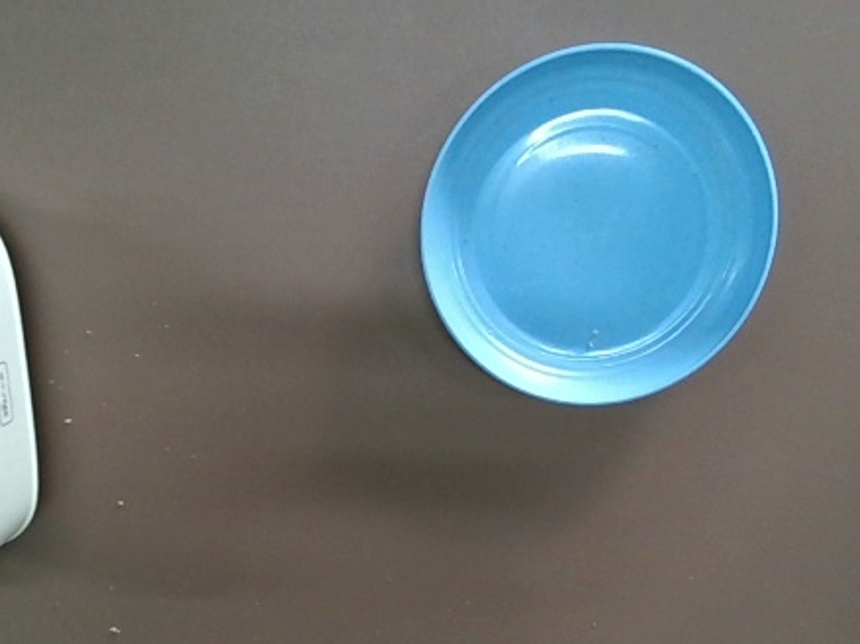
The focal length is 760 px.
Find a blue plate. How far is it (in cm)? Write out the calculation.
Pixel: (600, 212)
Endpoints: (599, 46), (599, 402)
Span in pixels = 402 − 46 = 356 px
Physical span ≈ 19.6 cm
Depth = focal length × physical span / span in pixels = 760 × 19.6 / 356 = 41.8 cm
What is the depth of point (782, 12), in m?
0.410
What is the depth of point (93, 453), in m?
0.500
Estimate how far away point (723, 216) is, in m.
0.431
